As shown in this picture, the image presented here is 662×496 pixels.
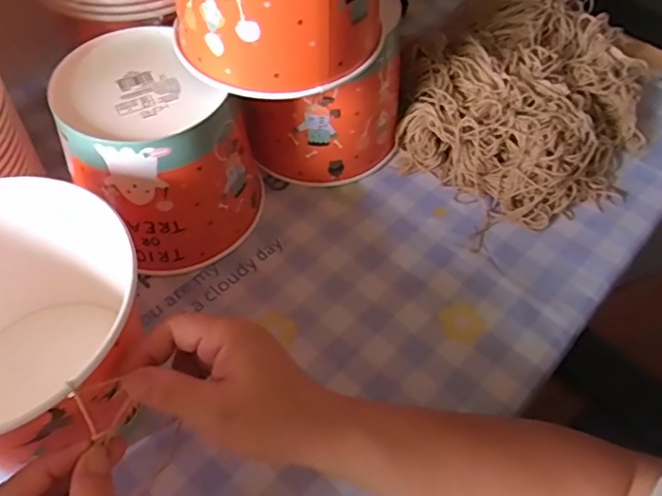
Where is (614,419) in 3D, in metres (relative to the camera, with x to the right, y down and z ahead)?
(0.349, 0.212, 0.732)

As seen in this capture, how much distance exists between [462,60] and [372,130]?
4.63 inches

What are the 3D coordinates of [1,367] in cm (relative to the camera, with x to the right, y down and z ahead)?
(-24.1, 8.7, 41.5)

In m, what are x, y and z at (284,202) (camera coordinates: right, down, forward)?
(-0.044, -0.042, 0.530)

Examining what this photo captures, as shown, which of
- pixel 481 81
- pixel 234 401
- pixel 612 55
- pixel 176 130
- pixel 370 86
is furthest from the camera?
pixel 612 55

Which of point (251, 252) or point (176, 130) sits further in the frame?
point (251, 252)

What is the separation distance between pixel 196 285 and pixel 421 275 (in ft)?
0.62

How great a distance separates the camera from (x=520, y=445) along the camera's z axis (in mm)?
342

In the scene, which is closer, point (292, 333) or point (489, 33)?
point (292, 333)

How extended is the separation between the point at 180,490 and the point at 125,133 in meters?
0.24

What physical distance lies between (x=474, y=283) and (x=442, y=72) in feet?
0.67

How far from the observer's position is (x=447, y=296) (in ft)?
1.58

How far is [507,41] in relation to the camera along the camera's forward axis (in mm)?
594

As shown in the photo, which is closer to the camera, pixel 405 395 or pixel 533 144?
pixel 405 395

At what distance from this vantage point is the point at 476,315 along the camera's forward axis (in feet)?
1.55

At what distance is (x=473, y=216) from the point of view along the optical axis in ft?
1.74

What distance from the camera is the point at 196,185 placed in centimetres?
42.5

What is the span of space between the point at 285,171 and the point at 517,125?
0.21m

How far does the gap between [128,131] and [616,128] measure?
0.46m

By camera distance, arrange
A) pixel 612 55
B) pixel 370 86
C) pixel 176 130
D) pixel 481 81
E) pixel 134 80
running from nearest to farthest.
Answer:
pixel 176 130 → pixel 134 80 → pixel 370 86 → pixel 481 81 → pixel 612 55

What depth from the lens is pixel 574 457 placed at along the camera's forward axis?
346 mm

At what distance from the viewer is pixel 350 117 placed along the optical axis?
1.623ft

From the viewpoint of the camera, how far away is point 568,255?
20.39 inches
